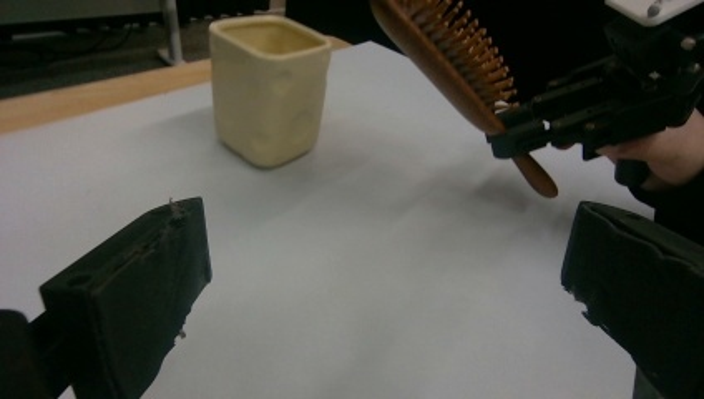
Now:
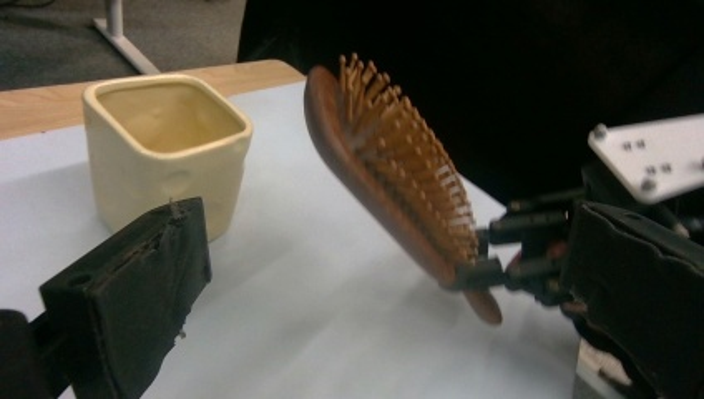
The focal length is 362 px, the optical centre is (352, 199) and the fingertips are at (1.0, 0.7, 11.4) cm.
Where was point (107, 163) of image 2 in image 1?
[228, 82]
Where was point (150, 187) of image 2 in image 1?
[264, 88]
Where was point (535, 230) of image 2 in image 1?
[573, 94]
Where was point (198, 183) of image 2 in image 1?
[297, 87]
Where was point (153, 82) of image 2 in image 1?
[251, 22]
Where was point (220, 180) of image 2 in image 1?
[311, 87]
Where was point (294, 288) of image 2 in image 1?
[375, 185]
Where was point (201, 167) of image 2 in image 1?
[299, 69]
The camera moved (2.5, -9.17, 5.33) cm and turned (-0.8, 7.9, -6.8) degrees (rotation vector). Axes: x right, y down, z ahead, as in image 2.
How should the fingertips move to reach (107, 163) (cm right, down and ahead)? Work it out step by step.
Match in image 1: (228, 82)
Lens distortion: small
With the camera's turn undone = (228, 82) rotated by (0.8, -7.9, 6.8) degrees = (185, 52)
Disparity in y = 52 - 163 = -111 px
Pixels from centre = 52 - 199 = -147 px
Depth = (focal length × move down - pixels from centre × move ahead) / disparity = (362 × (-9.17) - (-147) × 5.33) / (-111) = (-3319.54 - (-783.51)) / (-111) = -2536.03 / (-111) = 22.8 cm
Right of the camera ≈ -15.6 cm
Down from the camera ≈ -2.3 cm
From the fingertips = (right, down, depth) - fingertips = (-15.6, -2.3, 22.8) - (1.0, 0.7, 11.4) = (-16.6, -3.0, 11.4) cm
Between the fingers? no
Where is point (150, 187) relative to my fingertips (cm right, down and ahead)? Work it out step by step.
Match in image 1: (264, 88)
Lens distortion: small
With the camera's turn undone = (264, 88) rotated by (0.8, -7.9, 6.8) degrees = (224, 64)
Disparity in y = 64 - 187 = -123 px
Pixels from centre = 64 - 199 = -135 px
Depth = (focal length × move down - pixels from centre × move ahead) / disparity = (362 × (-9.17) - (-135) × 5.33) / (-123) = (-3319.54 - (-719.55)) / (-123) = -2599.99 / (-123) = 21.1 cm
Right of the camera ≈ -11.9 cm
Down from the camera ≈ -0.8 cm
From the fingertips = (right, down, depth) - fingertips = (-11.9, -0.8, 21.1) - (1.0, 0.7, 11.4) = (-12.9, -1.5, 9.7) cm
Between the fingers? no
